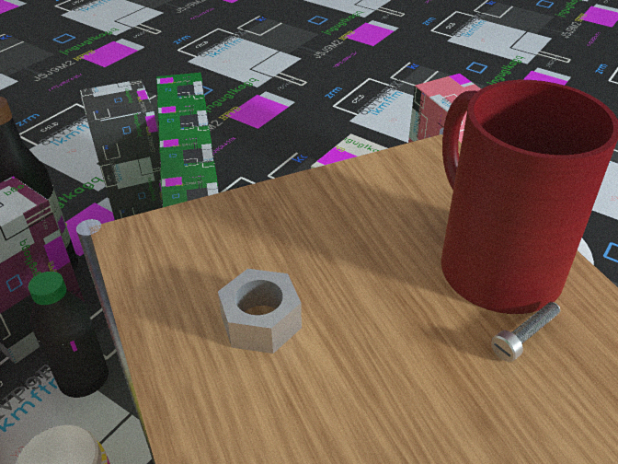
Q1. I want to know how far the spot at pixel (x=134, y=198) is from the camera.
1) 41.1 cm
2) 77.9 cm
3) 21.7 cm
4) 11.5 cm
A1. 2)

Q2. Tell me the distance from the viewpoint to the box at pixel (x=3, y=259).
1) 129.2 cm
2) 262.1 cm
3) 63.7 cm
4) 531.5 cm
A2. 3)

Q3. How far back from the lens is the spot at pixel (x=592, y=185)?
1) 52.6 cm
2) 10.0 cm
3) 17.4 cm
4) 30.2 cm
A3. 4)

